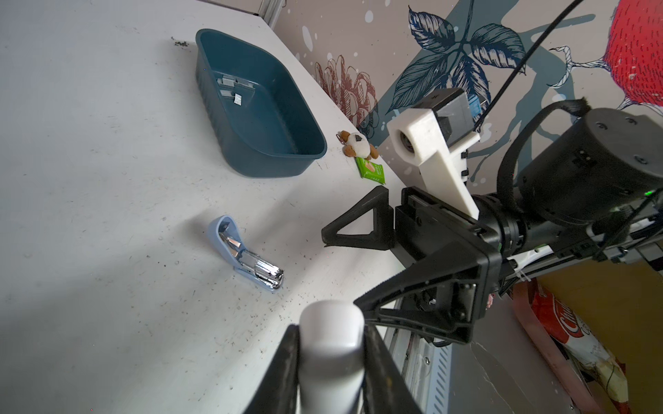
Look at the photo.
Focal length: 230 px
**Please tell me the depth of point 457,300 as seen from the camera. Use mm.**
152 mm

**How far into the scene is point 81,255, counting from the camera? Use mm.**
197 mm

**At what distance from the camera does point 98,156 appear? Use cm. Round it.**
24 cm

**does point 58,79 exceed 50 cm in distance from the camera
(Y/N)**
N

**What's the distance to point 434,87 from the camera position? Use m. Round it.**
0.58 m

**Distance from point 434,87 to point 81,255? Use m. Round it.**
0.68 m

